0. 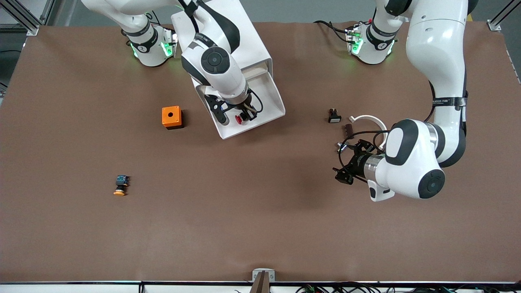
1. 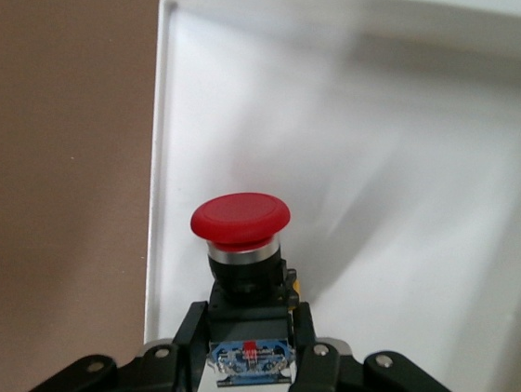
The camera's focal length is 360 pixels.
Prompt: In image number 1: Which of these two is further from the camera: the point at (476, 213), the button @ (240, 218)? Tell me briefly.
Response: The point at (476, 213), by depth.

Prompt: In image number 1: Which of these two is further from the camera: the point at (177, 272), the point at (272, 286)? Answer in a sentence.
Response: The point at (177, 272) is the farther one.

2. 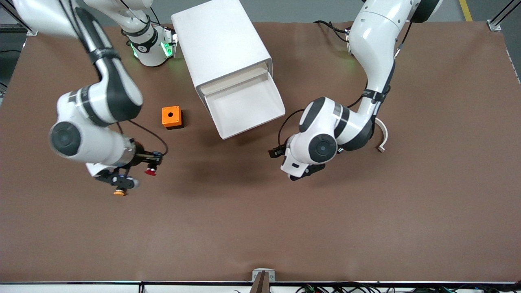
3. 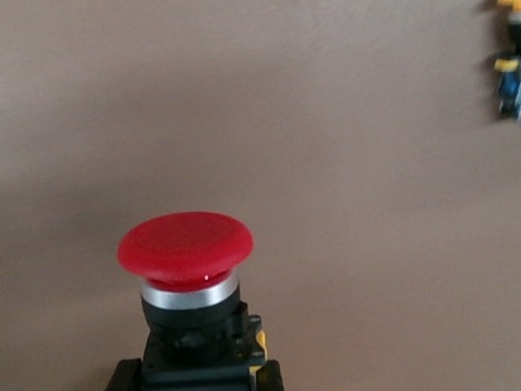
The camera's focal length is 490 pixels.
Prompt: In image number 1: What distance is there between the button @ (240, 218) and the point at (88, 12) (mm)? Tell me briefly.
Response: approx 241 mm

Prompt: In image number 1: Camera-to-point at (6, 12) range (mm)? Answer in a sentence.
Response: The point at (6, 12) sits about 278 mm away.

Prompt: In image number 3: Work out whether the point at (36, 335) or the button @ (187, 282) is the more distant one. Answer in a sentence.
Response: It would be the point at (36, 335).

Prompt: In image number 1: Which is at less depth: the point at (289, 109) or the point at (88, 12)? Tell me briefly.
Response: Should be the point at (289, 109).

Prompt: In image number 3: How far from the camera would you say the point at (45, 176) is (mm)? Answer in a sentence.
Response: The point at (45, 176) sits about 339 mm away.

